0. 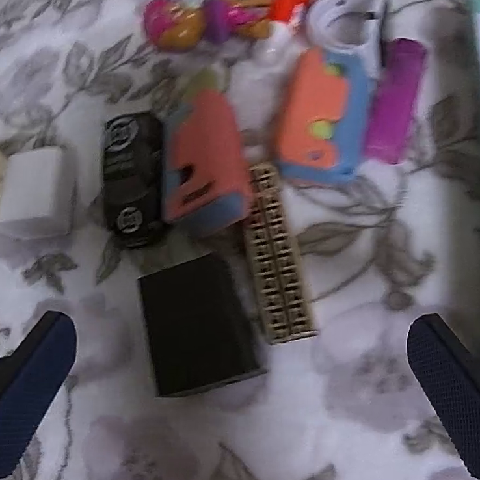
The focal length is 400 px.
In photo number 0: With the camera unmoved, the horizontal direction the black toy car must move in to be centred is right.
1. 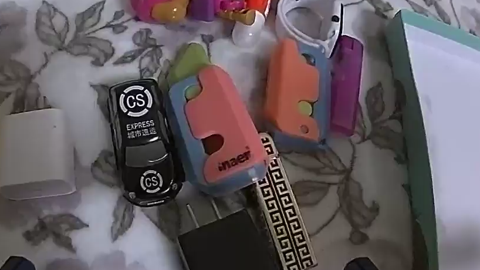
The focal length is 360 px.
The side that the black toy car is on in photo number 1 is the left.
